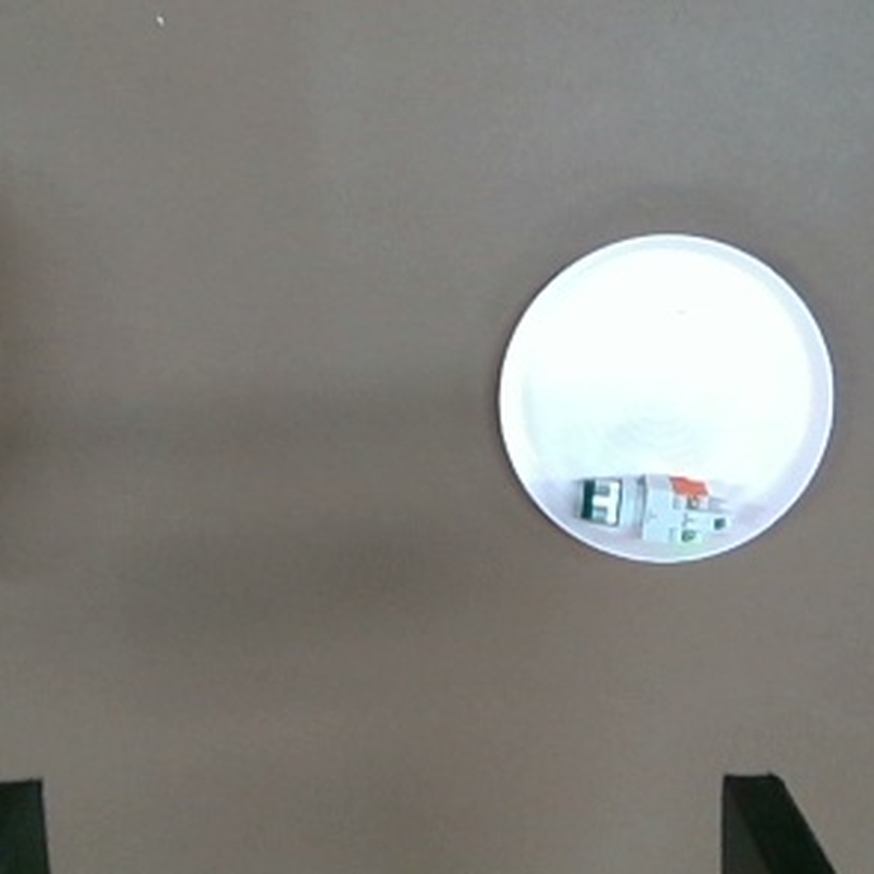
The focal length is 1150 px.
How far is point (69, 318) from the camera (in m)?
0.68
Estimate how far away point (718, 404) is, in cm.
65.2
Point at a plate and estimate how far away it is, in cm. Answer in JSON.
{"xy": [668, 359], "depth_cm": 65.2}
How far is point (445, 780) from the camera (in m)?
0.70
